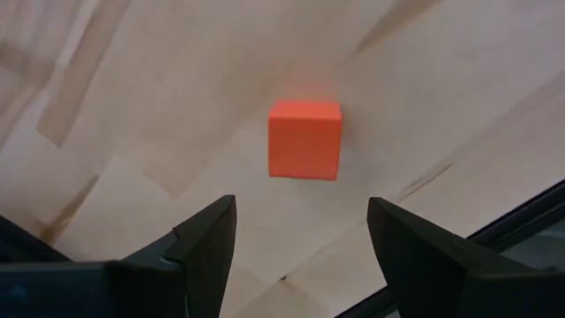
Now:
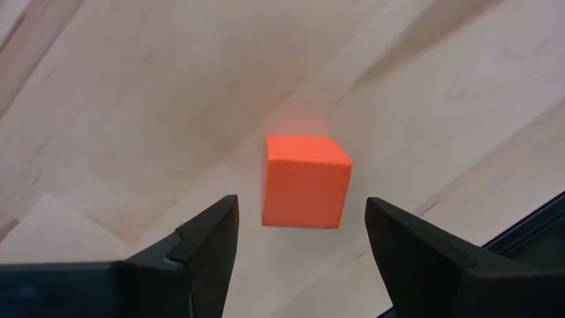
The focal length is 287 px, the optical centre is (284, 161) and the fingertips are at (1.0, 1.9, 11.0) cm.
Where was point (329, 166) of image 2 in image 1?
[321, 121]
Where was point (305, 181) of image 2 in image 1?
[301, 136]
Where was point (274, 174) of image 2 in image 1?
[274, 129]
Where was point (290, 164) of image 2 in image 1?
[286, 121]
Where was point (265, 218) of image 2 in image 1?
[271, 170]
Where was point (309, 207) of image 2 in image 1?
[306, 159]
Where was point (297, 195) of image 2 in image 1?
[295, 148]
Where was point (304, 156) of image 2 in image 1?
[299, 115]
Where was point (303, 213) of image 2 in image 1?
[301, 164]
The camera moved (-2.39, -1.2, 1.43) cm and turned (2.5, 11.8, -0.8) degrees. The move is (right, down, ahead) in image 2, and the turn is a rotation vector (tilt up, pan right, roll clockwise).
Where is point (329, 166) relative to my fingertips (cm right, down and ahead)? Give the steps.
Same point in image 1: (321, 121)
Lens distortion: small
Without the rotation = (321, 121) rotated by (-2.5, -11.8, 0.8) degrees = (262, 134)
Shift in x = 262 - 329 = -67 px
Pixels from centre = 262 - 284 = -22 px
Depth = (focal length × move right - pixels from centre × move ahead) / shift = (287 × (-2.39) - (-22) × 1.43) / (-67) = (-685.93 - (-31.46)) / (-67) = -654.47 / (-67) = 9.8 cm
Right of the camera = (x - centre x) × depth / focal length = (329 - 284) × 9.8 / 287 = 1.5 cm
Down from the camera = (y - centre y) × depth / focal length = (166 - 161) × 9.8 / 287 = 0.2 cm
Offset = (right, down, depth) - fingertips = (1.5, 0.2, 9.8) - (1.0, 1.9, 11.0) = (0.5, -1.7, -1.2) cm
Between the fingers? no
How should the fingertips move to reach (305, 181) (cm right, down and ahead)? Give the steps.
Same point in image 1: (301, 136)
Lens distortion: small
Without the rotation = (301, 136) rotated by (-2.5, -11.8, 0.8) degrees = (242, 148)
Shift in x = 242 - 305 = -63 px
Pixels from centre = 242 - 284 = -42 px
Depth = (focal length × move right - pixels from centre × move ahead) / shift = (287 × (-2.39) - (-42) × 1.43) / (-63) = (-685.93 - (-60.06)) / (-63) = -625.87 / (-63) = 9.9 cm
Right of the camera = (x - centre x) × depth / focal length = (305 - 284) × 9.9 / 287 = 0.7 cm
Down from the camera = (y - centre y) × depth / focal length = (181 - 161) × 9.9 / 287 = 0.7 cm
Offset = (right, down, depth) - fingertips = (0.7, 0.7, 9.9) - (1.0, 1.9, 11.0) = (-0.3, -1.2, -1.1) cm
Between the fingers? maybe
